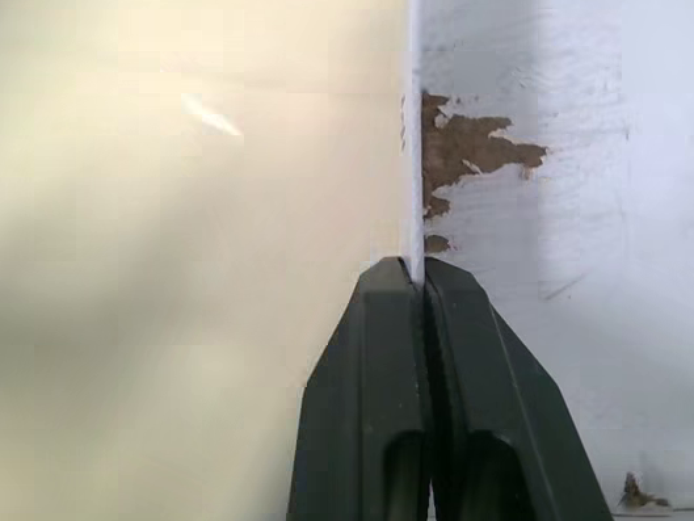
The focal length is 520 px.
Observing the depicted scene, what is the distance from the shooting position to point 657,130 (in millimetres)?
132

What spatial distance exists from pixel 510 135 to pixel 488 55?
0.026m

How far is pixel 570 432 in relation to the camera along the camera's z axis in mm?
62

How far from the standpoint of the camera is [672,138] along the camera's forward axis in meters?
0.131

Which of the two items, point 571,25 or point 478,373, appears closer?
point 478,373

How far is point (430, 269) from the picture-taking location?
0.282 ft

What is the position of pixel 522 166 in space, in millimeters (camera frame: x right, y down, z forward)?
(45, -24, 130)

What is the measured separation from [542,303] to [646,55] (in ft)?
0.253

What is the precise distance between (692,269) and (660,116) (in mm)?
42

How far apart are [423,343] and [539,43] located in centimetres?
10.8

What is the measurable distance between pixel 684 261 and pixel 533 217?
37 mm

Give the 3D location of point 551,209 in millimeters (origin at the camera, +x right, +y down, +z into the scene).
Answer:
(51, -13, 126)

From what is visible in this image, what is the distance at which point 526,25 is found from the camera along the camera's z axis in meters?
0.142

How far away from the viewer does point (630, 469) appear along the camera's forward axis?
11.2cm

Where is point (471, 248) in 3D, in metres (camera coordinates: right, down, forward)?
(0.030, -0.003, 0.125)

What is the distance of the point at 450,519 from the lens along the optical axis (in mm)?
66

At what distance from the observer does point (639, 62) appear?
136mm

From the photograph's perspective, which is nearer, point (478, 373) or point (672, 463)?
point (478, 373)

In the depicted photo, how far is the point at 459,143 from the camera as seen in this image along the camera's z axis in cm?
13.3

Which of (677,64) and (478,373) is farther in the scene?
(677,64)
